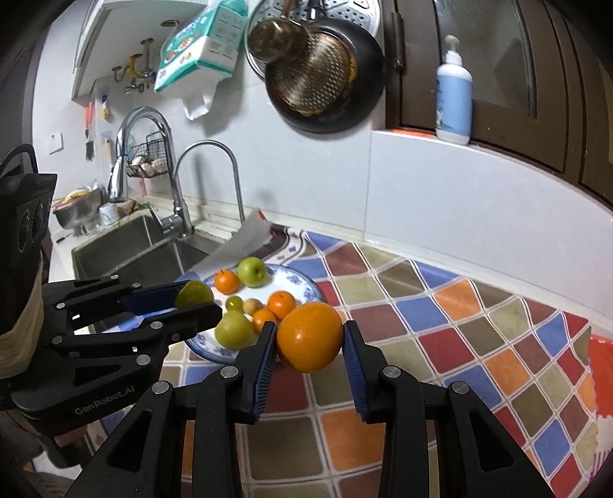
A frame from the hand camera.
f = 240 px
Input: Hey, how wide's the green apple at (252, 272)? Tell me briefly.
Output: The green apple at (252, 272): about 4.8 centimetres.
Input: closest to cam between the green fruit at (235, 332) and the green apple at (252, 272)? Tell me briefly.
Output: Looks like the green fruit.
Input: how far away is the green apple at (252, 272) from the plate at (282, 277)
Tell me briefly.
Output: About 5.7 centimetres, straight-line.
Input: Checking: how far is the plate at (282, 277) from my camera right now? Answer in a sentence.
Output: The plate at (282, 277) sits about 40.3 centimetres away.
